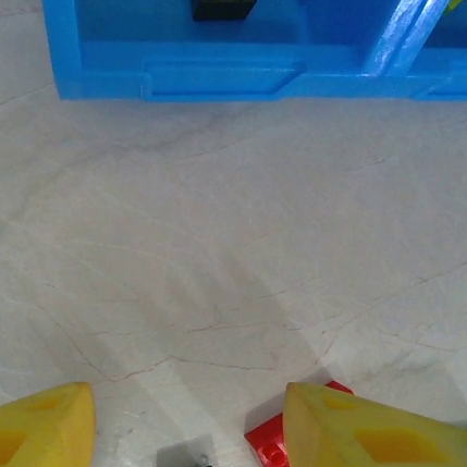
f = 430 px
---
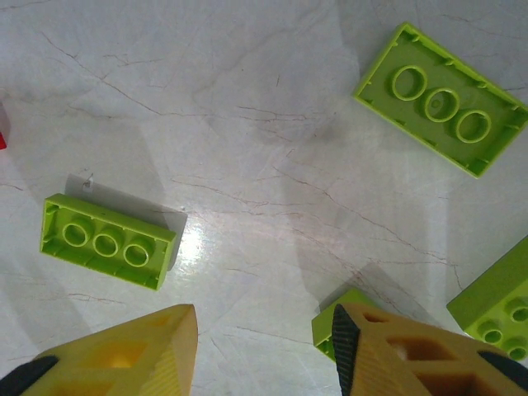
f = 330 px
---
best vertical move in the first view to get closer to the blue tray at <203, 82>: up
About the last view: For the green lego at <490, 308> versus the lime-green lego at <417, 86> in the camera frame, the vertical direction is down.
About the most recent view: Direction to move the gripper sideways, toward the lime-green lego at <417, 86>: right.
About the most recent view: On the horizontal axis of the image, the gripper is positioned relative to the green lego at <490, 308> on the left.
